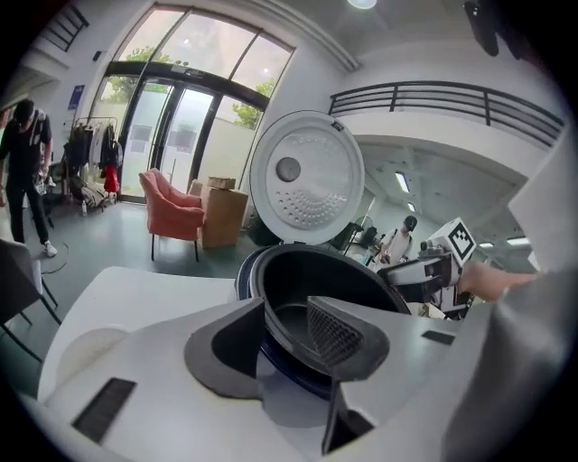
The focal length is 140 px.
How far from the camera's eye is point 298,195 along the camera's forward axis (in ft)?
0.844

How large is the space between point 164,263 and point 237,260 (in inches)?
34.43

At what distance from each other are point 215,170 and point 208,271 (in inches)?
85.80

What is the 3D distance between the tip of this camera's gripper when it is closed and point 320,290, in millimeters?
95

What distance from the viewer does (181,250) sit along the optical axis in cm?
147.2

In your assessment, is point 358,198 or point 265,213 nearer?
point 265,213

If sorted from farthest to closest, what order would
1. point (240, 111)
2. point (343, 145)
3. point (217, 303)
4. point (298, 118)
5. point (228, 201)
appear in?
point (240, 111), point (228, 201), point (217, 303), point (343, 145), point (298, 118)

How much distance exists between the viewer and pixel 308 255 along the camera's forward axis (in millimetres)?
181

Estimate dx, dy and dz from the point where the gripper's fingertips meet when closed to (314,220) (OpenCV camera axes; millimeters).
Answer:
(54, -84, 178)

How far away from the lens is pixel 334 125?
0.216 m

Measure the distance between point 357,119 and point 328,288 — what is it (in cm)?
355.5

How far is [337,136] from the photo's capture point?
0.233 m

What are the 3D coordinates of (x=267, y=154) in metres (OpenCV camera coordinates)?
(-0.029, -0.131, 0.203)

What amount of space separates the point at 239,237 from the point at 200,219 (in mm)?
1103

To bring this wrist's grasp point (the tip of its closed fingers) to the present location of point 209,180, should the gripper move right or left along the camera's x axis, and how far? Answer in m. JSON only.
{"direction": "left", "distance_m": 0.979}

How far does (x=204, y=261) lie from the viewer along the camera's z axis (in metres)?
1.474

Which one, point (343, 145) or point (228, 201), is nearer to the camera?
point (343, 145)

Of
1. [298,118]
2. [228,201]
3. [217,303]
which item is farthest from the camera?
[228,201]

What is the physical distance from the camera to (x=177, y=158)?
80.53 inches

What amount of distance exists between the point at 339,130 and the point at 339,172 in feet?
0.291

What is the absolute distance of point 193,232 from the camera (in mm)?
1305

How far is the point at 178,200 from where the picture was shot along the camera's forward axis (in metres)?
1.404

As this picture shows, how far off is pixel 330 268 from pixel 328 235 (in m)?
0.128

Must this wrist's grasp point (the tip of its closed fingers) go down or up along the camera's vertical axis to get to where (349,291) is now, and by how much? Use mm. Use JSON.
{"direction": "down", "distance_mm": 31}

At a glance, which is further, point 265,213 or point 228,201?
point 228,201

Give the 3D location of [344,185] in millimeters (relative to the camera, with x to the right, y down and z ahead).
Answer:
(134, -114, 290)

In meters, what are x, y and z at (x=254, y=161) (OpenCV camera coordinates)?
(-0.049, -0.114, 0.196)
